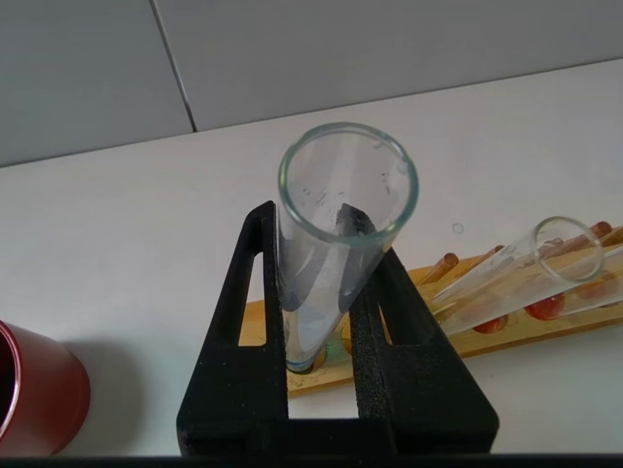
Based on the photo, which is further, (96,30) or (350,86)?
(350,86)

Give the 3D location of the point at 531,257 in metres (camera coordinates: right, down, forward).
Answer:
(0.056, 0.006, 0.113)

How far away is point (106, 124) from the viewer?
0.317m

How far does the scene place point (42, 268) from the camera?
0.980 ft

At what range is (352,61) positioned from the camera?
0.321m

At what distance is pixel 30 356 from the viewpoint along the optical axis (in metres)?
0.196

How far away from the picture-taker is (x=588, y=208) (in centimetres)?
33.9

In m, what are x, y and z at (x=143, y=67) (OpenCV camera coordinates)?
(-0.115, -0.114, 0.276)

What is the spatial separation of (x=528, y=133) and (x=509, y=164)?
0.125 feet

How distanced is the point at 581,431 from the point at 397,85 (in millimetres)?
279

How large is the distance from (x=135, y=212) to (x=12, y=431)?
0.585 feet

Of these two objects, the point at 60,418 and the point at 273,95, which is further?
the point at 273,95

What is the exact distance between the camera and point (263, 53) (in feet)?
0.957

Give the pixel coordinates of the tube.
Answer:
(330,260)

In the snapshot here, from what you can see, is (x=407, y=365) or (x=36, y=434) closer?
(x=407, y=365)

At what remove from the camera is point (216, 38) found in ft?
0.886

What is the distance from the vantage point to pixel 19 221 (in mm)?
313

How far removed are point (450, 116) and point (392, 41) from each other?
0.091 m
